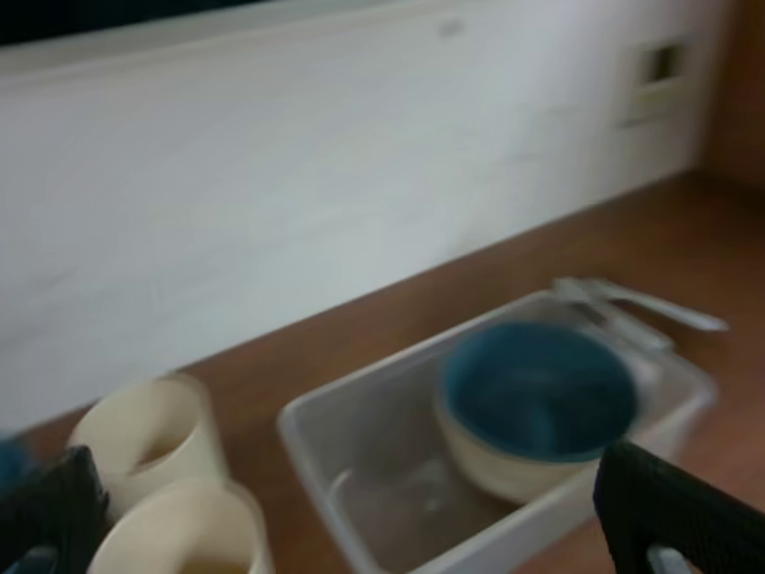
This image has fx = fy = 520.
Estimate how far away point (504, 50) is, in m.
0.687
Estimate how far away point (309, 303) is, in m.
0.727
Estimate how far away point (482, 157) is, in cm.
74.9
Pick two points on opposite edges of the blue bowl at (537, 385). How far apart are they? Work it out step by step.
Actual size ~ 15.9 cm
Edge pixels: (444, 368), (636, 416)
Size in the image = sqrt((636 - 444)**2 + (416 - 368)**2) = 198 px
